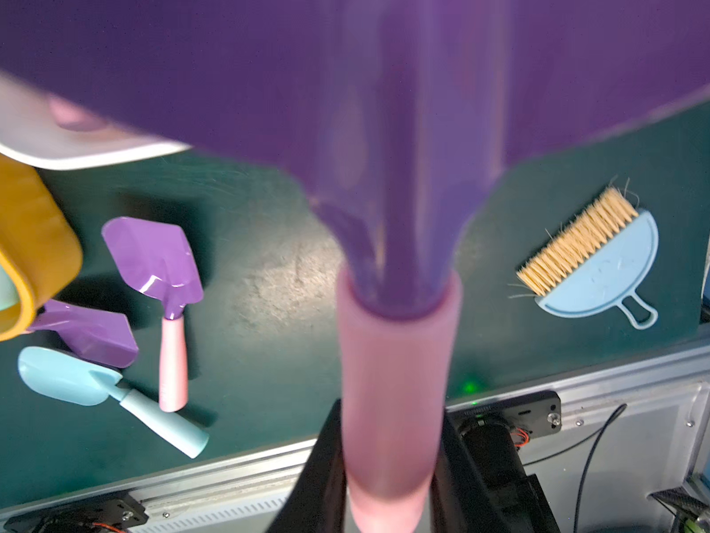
Question: Depth reading at the spot at (165, 192)? Tell me briefly.
Answer: Approximately 26.1 cm.

Question: closer to camera: the spot at (638, 440) or the spot at (240, 259)? Tell me briefly.
Answer: The spot at (240, 259), I think.

Question: Which of the spot at (57, 444) or the spot at (42, 272) is the shorter distance from the camera? Tell me briefly.
Answer: The spot at (42, 272) is closest.

Question: Looking at this photo, what's the depth of the spot at (313, 281)? Tell me briefly.
Answer: I'd estimate 29.6 cm.

Question: What distance separates the spot at (669, 255) from the camera? Tell me briefly.
Answer: 27.1 cm, roughly.

Question: Not the pixel distance, the real one: how far is the spot at (313, 281) from the spot at (165, 192)? Tell me briefly.
Answer: That's roughly 14.3 cm.

